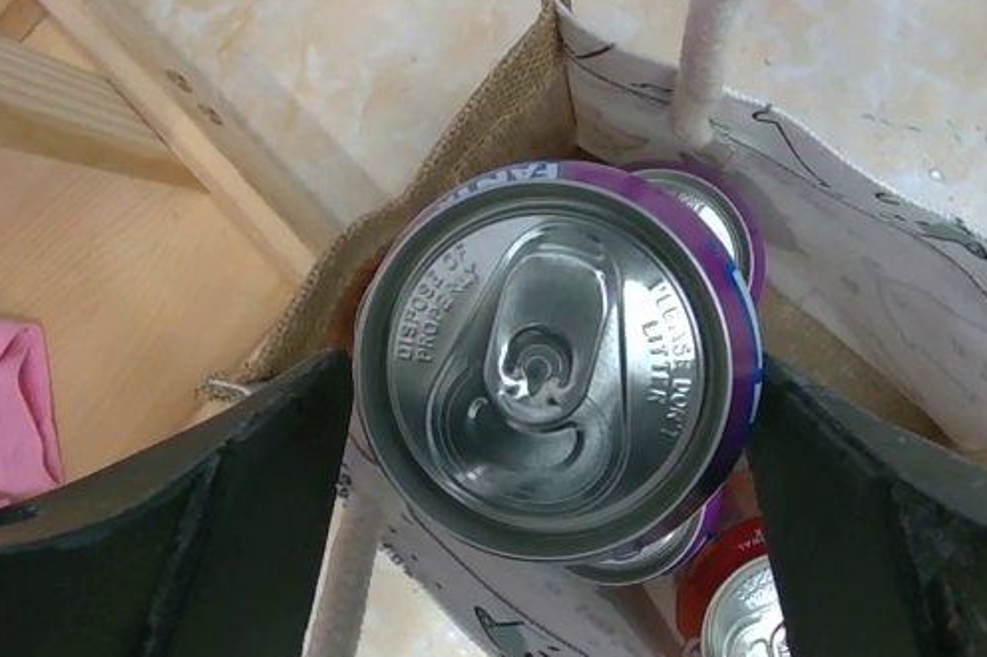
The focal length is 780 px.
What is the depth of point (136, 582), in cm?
7.1
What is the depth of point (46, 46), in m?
0.371
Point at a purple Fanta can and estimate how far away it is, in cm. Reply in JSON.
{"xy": [560, 343], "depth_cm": 12.4}
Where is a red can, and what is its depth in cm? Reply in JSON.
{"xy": [741, 542], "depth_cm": 22.3}
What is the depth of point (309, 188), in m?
0.357
